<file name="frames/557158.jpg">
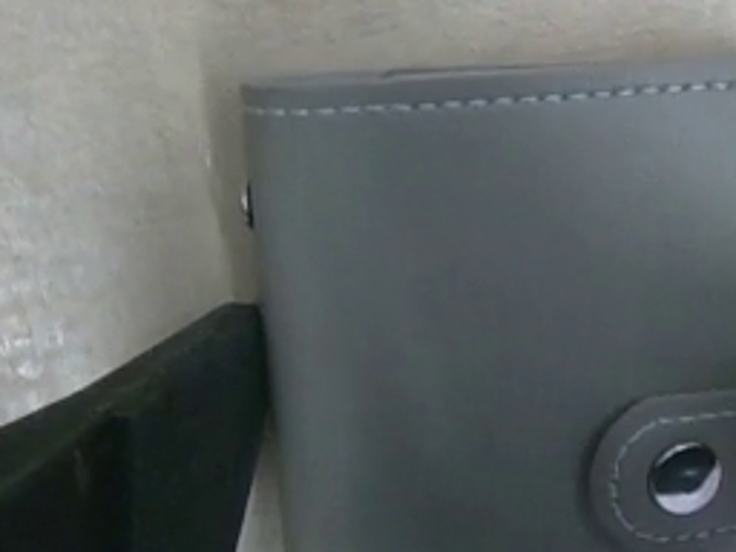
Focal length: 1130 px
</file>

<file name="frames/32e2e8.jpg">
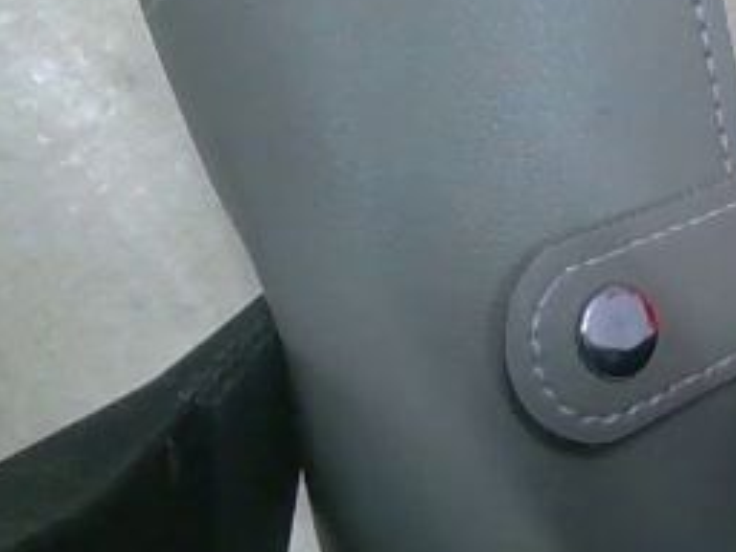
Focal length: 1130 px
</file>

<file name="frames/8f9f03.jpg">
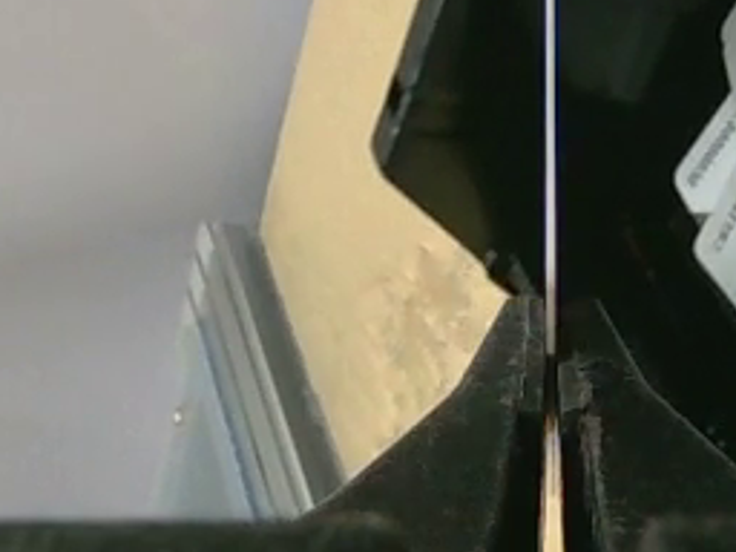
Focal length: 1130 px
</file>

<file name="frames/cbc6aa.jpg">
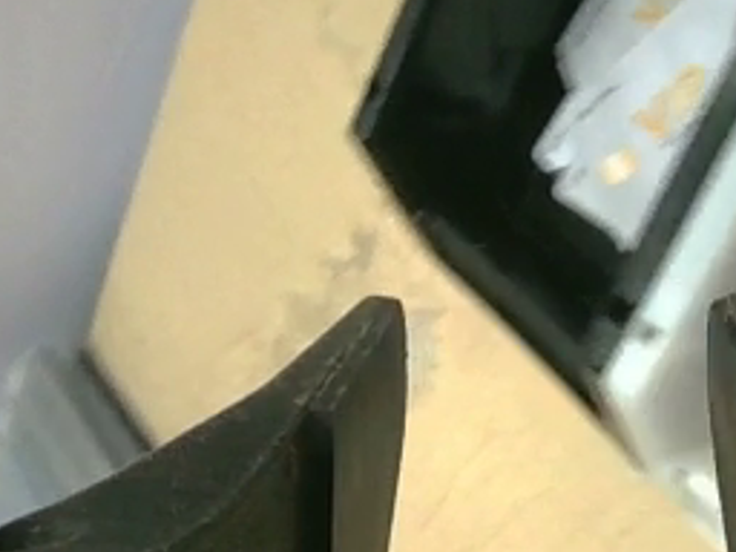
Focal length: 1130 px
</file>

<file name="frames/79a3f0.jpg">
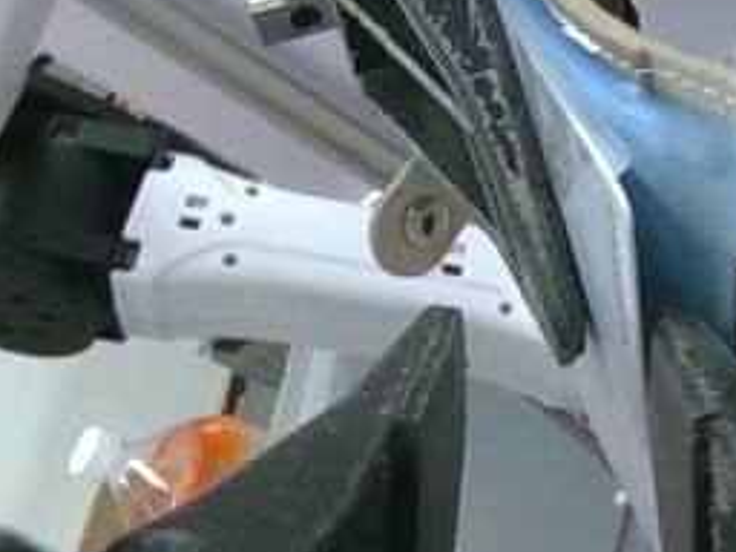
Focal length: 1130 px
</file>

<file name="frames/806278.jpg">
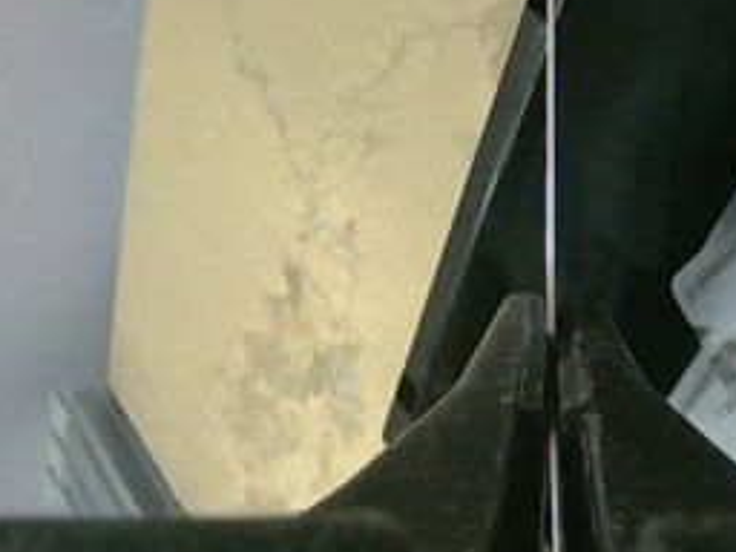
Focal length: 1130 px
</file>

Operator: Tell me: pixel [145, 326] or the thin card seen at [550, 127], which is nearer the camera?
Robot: The thin card seen at [550, 127].
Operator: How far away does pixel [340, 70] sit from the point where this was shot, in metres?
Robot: Its depth is about 0.408 m.
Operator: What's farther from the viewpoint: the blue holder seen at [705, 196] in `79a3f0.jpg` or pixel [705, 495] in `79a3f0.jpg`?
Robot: Probably the blue holder seen at [705, 196] in `79a3f0.jpg`.
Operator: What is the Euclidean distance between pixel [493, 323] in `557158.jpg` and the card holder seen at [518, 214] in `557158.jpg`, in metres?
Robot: Just about 0.014 m.
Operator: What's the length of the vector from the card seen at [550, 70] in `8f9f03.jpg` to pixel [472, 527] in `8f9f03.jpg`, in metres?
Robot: My estimate is 0.143 m.
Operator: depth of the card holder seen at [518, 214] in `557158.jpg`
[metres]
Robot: It's about 0.134 m away.
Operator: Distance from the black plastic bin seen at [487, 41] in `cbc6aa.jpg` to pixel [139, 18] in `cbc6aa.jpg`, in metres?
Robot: Best guess: 0.320 m.
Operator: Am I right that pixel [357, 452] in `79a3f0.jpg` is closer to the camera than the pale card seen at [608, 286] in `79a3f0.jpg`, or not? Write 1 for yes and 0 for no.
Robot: 1
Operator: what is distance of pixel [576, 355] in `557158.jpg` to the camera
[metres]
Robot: It's about 0.137 m away.
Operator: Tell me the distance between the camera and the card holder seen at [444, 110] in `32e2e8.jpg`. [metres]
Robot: About 0.115 m from the camera.
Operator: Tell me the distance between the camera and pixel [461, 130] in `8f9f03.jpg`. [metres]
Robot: Looks like 0.220 m.
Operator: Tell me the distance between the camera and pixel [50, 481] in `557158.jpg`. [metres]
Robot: Roughly 0.095 m.
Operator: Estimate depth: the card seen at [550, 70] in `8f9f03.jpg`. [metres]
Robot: About 0.207 m from the camera.
